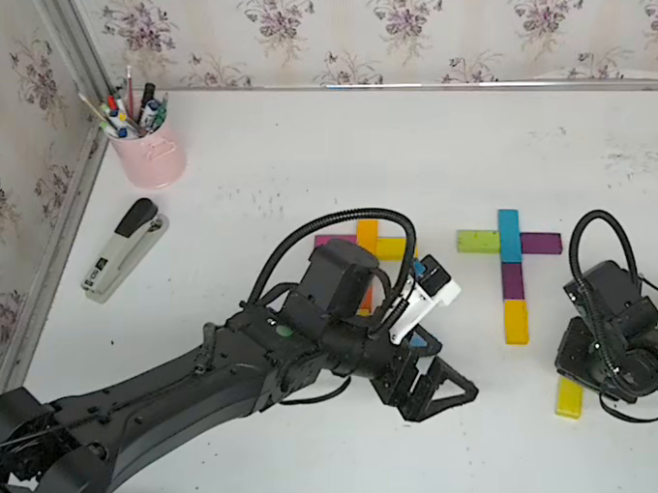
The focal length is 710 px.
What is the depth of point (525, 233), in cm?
104.4
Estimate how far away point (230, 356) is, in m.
0.58
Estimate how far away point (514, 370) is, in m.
0.92
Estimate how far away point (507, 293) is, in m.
0.97
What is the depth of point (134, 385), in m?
0.51
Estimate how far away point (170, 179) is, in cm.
111.0
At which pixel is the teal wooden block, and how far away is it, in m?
(508, 221), 1.057 m
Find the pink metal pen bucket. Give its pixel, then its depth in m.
(158, 159), 1.047 m
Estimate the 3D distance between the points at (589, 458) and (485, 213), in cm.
36.9
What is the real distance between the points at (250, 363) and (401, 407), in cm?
20.4
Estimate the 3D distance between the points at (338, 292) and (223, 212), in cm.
47.3
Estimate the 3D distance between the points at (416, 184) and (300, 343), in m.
0.50
